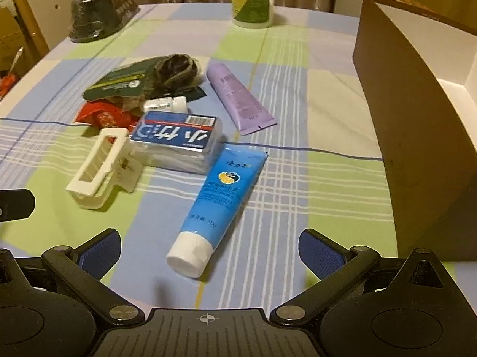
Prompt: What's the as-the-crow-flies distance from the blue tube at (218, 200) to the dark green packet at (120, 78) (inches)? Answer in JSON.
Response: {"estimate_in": 8.1}

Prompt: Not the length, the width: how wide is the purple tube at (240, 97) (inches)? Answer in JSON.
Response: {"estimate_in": 1.4}

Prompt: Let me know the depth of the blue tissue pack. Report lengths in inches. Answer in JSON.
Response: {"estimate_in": 10.1}

